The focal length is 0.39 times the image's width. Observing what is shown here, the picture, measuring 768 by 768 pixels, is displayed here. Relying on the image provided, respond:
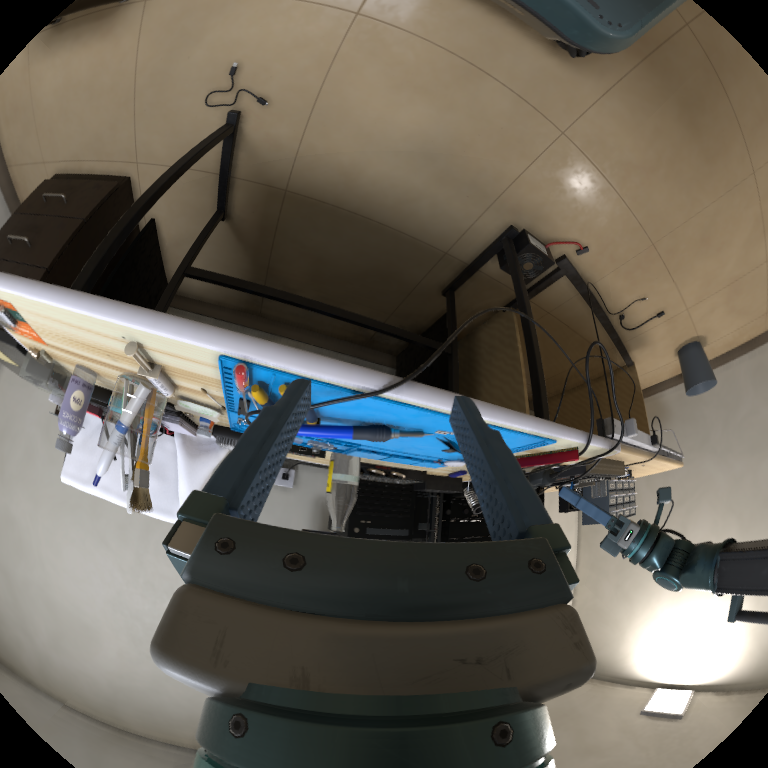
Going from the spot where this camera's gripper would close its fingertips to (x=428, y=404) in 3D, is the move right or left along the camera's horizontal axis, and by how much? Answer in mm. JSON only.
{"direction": "right", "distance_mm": 45}

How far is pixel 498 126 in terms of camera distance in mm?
528

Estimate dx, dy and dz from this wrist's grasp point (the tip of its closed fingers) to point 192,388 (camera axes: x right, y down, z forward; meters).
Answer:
(-0.235, -0.004, 0.146)

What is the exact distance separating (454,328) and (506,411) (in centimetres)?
77.6

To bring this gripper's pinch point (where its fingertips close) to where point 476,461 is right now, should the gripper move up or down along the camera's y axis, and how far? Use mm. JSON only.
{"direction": "down", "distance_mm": 23}

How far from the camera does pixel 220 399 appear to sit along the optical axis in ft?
1.119

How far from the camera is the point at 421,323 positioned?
1413mm

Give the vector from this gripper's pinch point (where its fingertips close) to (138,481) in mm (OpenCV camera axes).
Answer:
(-302, 111, 96)

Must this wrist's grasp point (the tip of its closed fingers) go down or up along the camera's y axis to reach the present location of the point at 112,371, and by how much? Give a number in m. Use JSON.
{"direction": "up", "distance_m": 0.027}

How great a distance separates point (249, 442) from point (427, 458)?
0.483m

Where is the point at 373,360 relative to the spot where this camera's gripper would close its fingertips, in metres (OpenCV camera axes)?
(-0.058, -0.141, 1.488)

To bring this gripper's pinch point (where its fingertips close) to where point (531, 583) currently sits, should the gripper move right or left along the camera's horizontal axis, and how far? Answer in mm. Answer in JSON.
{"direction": "right", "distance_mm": 32}

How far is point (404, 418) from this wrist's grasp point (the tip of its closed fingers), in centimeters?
16.3

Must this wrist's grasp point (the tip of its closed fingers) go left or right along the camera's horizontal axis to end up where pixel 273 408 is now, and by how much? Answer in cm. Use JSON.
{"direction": "left", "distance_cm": 4.8}

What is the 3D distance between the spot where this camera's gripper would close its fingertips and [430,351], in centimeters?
122.6

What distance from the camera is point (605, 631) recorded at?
130.4 cm

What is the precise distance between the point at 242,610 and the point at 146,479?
38.4 centimetres

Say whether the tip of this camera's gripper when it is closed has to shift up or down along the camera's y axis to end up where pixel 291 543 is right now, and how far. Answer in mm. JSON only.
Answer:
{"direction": "down", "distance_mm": 23}

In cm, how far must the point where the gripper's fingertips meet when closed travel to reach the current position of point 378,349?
152.4

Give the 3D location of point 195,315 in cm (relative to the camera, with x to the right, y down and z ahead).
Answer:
(-97.5, -35.4, 129.4)
